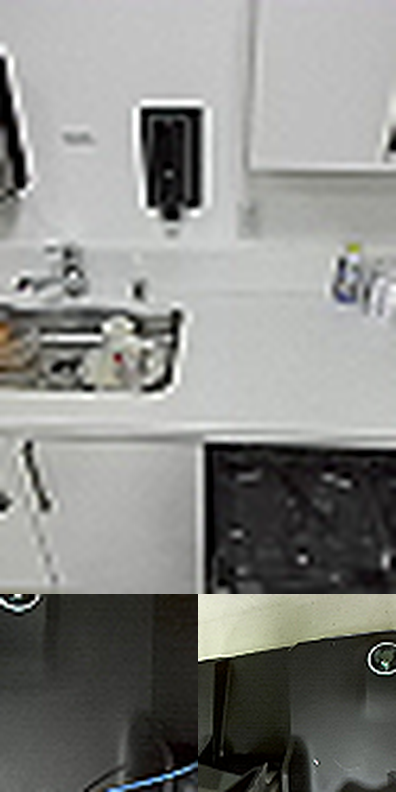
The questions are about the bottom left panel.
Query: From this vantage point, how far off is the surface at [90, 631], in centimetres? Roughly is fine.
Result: Approximately 37 centimetres.
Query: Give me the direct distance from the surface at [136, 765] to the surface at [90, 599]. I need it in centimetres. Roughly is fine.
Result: Approximately 20 centimetres.
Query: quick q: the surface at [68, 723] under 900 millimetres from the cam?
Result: Yep.
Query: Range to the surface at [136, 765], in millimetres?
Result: Approximately 371 millimetres.
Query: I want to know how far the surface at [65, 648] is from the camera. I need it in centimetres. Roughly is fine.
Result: Approximately 36 centimetres.
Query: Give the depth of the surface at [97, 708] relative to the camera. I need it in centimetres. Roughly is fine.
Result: Approximately 37 centimetres.
